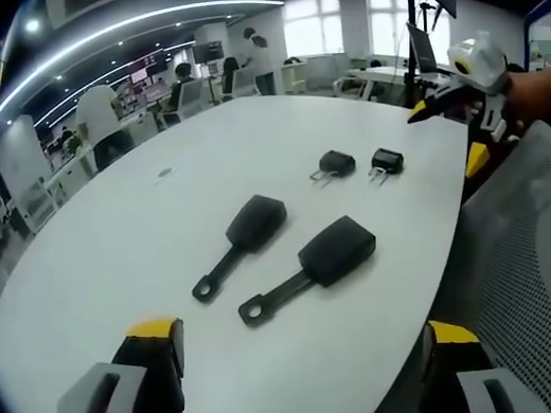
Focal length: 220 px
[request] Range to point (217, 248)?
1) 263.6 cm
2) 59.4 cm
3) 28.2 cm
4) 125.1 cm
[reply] 3
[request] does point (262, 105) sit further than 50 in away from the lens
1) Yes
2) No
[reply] 2
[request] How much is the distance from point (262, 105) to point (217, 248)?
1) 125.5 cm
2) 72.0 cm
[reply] 2
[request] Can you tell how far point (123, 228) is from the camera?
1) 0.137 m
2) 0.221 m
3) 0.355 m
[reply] 3
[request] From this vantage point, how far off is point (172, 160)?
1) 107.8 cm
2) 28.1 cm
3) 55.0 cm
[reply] 3
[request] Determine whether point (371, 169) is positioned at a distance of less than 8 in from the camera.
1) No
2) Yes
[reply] 1
